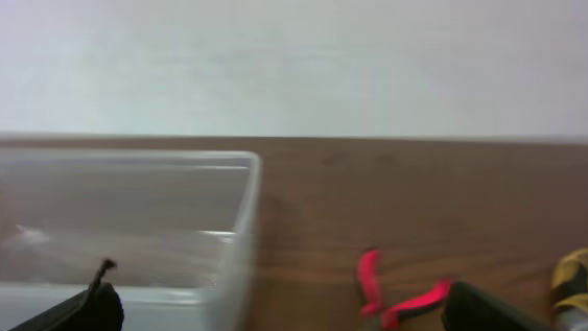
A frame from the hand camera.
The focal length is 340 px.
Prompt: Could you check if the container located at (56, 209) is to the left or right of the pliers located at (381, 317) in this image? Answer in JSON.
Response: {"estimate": "left"}

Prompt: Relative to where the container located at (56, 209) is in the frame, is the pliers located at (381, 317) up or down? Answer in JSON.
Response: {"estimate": "down"}

